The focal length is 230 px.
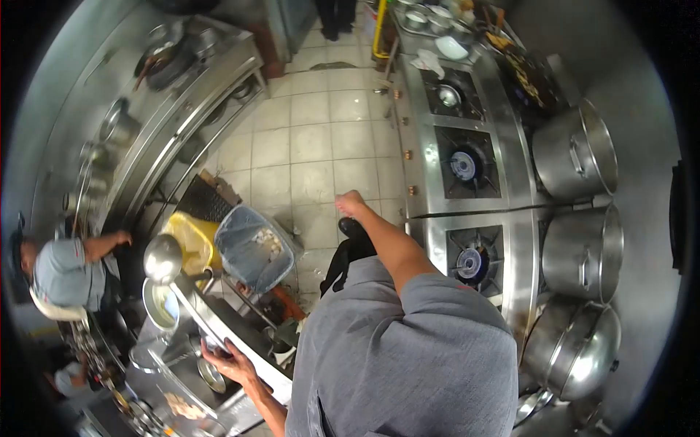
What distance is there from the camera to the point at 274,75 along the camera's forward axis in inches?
59.72

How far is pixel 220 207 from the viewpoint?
1.514 meters

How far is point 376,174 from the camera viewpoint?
1.542m

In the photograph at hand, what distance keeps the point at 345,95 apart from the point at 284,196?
938 mm

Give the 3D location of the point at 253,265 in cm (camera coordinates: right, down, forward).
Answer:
(-49.0, 25.7, 111.5)

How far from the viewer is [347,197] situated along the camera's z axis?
0.657 metres

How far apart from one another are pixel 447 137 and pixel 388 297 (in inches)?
27.55

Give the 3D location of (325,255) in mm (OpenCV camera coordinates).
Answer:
(-134, 260, 1514)

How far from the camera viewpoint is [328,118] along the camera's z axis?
1.554 metres

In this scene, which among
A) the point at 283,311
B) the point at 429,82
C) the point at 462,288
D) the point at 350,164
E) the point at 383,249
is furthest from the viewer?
the point at 350,164

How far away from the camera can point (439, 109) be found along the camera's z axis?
0.803 m

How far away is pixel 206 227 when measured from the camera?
1.483 metres

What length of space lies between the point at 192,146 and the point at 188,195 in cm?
39.7

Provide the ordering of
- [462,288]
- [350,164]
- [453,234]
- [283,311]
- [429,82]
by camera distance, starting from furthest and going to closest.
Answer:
1. [350,164]
2. [283,311]
3. [429,82]
4. [453,234]
5. [462,288]

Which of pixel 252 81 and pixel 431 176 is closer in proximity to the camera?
pixel 431 176

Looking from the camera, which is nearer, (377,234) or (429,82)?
(377,234)

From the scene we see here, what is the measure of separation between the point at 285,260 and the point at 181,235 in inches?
22.60

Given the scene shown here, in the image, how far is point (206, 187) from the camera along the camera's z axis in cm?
152.1

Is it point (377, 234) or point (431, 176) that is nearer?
point (377, 234)

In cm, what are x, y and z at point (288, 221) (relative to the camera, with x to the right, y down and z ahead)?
(-38.0, 3.0, 146.4)

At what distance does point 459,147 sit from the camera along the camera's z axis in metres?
0.801

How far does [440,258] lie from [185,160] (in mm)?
1801

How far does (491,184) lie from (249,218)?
1.208 metres
